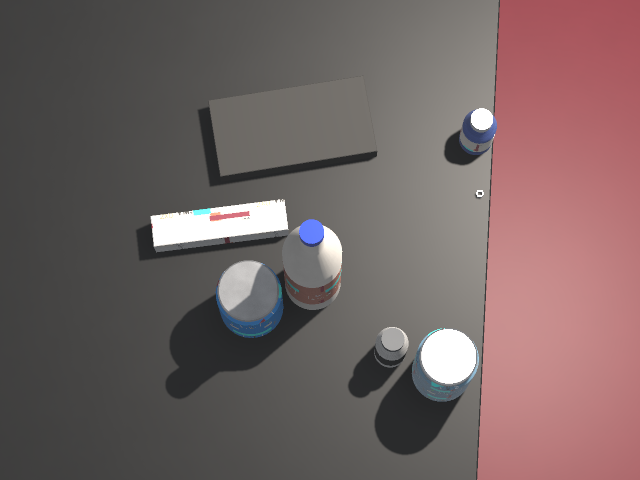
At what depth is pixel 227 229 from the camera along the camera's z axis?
89.66 inches

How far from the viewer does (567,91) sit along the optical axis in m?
3.220

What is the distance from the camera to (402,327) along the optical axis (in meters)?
2.284

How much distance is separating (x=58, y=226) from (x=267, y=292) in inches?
13.29

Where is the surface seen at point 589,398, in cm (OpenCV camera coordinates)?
(49.5, 29.1, 308.5)

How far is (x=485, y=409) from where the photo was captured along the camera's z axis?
3081 millimetres

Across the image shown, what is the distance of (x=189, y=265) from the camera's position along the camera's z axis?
90.69 inches

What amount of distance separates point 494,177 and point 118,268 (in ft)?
3.541

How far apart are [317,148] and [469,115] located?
0.213m

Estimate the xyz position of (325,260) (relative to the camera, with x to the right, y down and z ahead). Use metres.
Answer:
(0.007, 0.025, 2.081)

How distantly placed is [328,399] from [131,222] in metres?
0.366

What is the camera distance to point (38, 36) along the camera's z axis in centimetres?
237.9

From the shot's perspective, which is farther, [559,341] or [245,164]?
[559,341]

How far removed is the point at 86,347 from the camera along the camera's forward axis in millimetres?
2278

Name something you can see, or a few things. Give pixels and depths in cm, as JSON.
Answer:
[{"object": "bottle", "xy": [312, 265], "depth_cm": 207.9}]

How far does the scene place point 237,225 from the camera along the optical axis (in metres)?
2.279

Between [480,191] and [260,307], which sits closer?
[260,307]

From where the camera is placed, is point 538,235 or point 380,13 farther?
point 538,235
